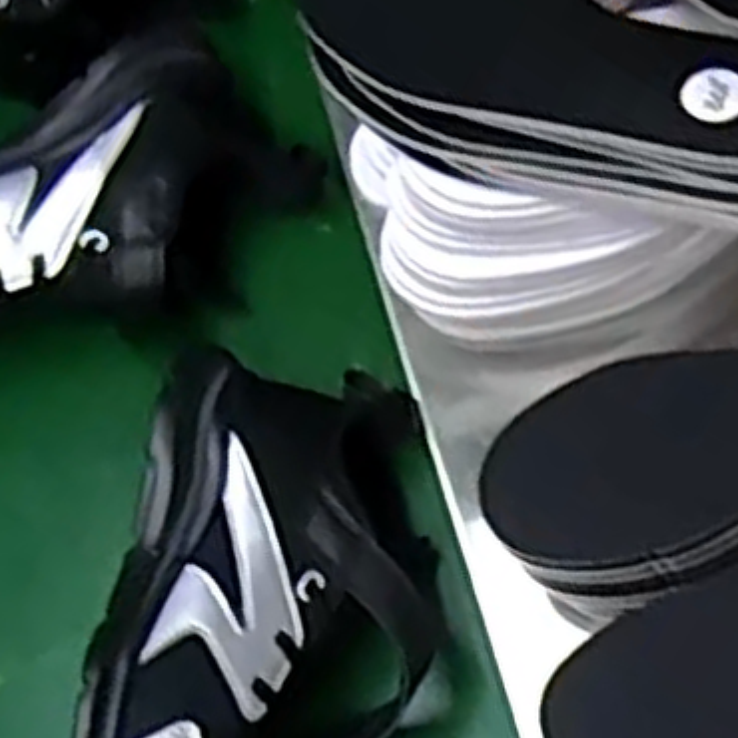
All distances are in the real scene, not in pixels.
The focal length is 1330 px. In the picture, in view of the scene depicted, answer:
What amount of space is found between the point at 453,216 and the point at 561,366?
0.089 meters

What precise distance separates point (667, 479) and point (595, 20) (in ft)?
0.559

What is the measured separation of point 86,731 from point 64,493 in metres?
0.168

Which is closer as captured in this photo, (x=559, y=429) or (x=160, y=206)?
(x=559, y=429)

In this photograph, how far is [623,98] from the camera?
46.4 cm

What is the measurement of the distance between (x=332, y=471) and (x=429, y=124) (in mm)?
133

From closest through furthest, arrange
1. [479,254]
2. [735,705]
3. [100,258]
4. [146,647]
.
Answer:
[735,705] < [146,647] < [479,254] < [100,258]

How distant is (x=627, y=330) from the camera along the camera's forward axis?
1.806 feet

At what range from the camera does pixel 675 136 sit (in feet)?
1.491

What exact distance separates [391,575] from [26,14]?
362 mm

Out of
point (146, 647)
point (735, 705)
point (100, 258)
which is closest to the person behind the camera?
point (735, 705)

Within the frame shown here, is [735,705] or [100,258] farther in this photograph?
[100,258]

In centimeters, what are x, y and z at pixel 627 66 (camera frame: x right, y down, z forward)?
(9.3, -10.8, 47.4)

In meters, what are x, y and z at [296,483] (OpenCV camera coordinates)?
(-0.026, 0.042, 0.490)

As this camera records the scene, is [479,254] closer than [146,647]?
No

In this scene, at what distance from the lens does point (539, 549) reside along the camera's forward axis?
0.451m

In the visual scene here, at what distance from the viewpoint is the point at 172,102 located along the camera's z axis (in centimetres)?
59.5

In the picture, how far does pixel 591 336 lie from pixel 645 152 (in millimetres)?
111

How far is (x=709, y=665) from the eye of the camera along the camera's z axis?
412 millimetres

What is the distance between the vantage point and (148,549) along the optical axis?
0.477m

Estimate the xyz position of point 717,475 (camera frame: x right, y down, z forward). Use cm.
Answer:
(12.1, 3.7, 45.2)

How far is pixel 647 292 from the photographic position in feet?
1.735

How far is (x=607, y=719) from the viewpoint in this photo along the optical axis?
1.332 ft
